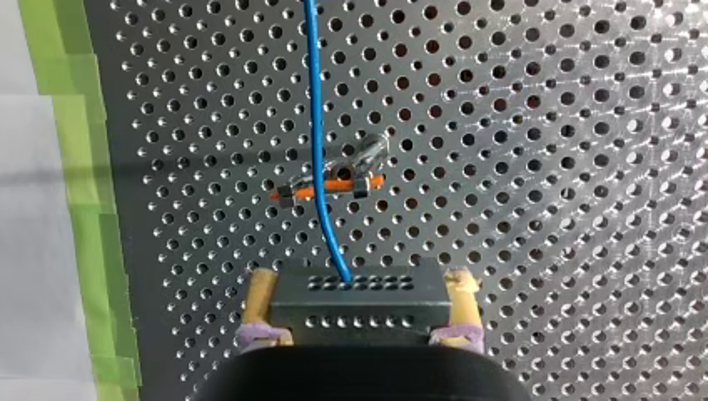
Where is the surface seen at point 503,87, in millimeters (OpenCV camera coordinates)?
(89, -76, 303)

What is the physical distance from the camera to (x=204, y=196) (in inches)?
13.80

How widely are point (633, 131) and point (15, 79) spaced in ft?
1.348

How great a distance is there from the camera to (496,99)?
12.05 inches

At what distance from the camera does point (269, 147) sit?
1.102 feet

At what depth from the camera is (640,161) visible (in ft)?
0.985

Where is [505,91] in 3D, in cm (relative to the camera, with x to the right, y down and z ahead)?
(9.0, -7.4, 30.3)

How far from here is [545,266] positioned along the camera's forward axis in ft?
1.055

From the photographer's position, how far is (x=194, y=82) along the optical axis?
335 millimetres

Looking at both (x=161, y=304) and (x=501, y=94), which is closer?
(x=501, y=94)

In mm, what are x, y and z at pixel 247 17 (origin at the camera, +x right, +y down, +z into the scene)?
(-69, -125, 321)

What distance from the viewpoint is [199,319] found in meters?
0.372

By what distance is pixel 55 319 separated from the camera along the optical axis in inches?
15.56

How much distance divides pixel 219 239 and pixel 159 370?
119 mm

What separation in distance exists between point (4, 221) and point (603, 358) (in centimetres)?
44.1

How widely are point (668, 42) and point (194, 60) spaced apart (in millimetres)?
287

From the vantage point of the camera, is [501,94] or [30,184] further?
[30,184]

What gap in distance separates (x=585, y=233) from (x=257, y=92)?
8.93 inches

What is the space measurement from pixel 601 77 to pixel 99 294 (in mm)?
376

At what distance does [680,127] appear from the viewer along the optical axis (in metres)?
0.292
